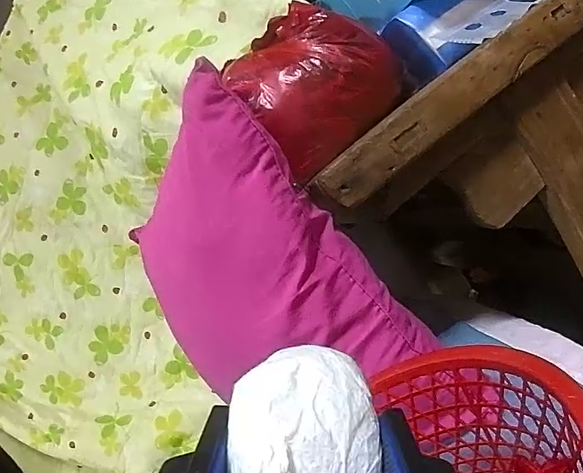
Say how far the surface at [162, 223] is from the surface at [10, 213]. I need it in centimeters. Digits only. 95.2
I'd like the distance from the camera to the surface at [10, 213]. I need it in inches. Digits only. 44.6
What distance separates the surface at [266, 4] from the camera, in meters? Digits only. 0.597
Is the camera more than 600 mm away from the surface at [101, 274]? yes
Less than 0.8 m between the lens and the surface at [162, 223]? yes
